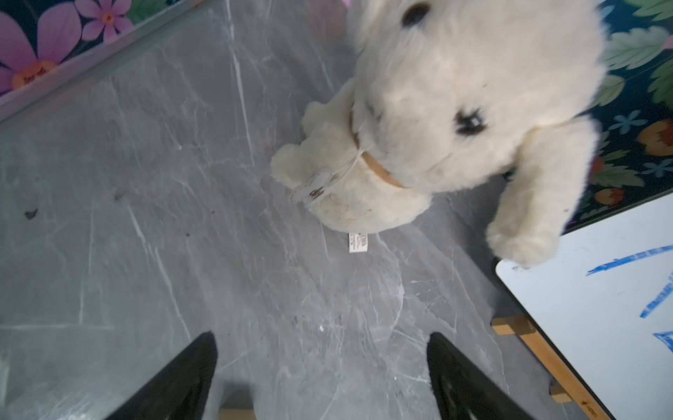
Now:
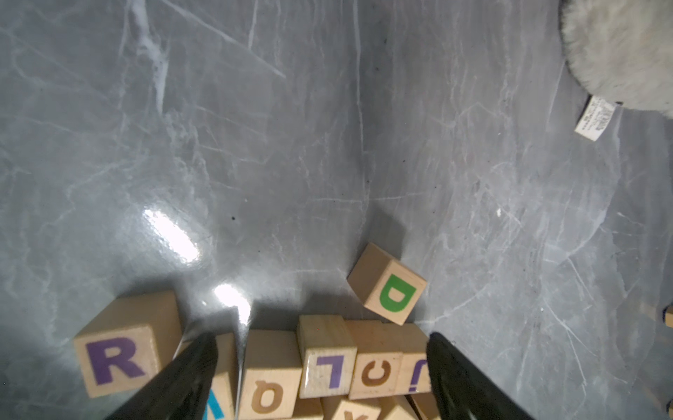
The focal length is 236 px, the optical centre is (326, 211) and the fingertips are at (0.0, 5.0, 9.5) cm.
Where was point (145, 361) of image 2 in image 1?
out of view
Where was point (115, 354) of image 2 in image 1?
out of view
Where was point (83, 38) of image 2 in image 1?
out of view
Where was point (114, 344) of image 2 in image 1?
out of view
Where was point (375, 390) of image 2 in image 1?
out of view
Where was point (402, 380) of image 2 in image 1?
out of view
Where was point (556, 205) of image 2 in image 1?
[363, 300]
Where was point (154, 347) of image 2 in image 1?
out of view
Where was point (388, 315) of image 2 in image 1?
out of view
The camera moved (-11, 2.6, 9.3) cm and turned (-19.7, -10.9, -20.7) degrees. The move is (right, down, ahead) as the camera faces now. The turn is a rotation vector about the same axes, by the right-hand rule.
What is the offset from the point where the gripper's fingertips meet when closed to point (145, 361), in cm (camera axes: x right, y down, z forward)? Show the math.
In image 1: out of view, so can't triangulate
Depth by eye ≈ 10.7 cm
Right of the camera ≈ -8.2 cm
Down from the camera ≈ 6.4 cm
From the fingertips = (right, down, depth) - fingertips = (-8.2, 6.4, 10.7) - (0.0, 5.0, 9.5) = (-8.2, 1.4, 1.2) cm
Would the fingertips close on that exact spot? no
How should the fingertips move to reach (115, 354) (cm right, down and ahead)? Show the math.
In image 1: out of view, so can't triangulate
Depth by eye ≈ 10.4 cm
Right of the camera ≈ -9.3 cm
Down from the camera ≈ 5.9 cm
From the fingertips = (right, down, depth) - fingertips = (-9.3, 5.9, 10.4) - (0.0, 5.0, 9.5) = (-9.3, 0.9, 0.9) cm
Would the fingertips close on that exact spot? no
